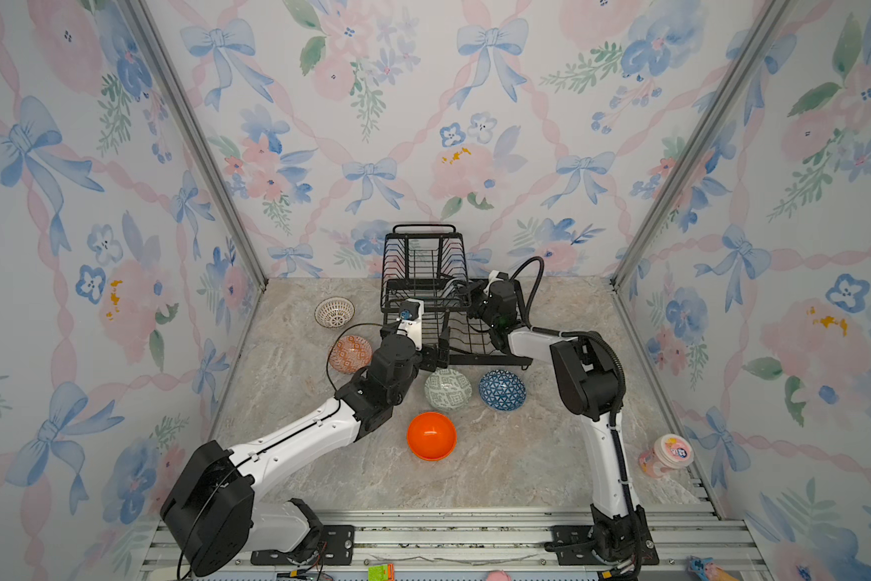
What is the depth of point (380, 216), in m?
1.070
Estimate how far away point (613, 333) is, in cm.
109.6
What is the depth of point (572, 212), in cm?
106.3
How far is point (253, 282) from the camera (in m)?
1.229
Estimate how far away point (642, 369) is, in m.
1.038
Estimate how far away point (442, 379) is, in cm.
96.3
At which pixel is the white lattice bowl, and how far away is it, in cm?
(336, 312), 111.6 cm
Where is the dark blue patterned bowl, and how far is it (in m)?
(503, 391), 0.963 m
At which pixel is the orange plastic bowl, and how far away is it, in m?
(432, 436), 0.865 m
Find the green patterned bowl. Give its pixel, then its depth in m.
(448, 390), 0.961 m
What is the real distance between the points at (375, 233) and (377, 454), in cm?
62.7
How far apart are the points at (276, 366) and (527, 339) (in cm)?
67.6
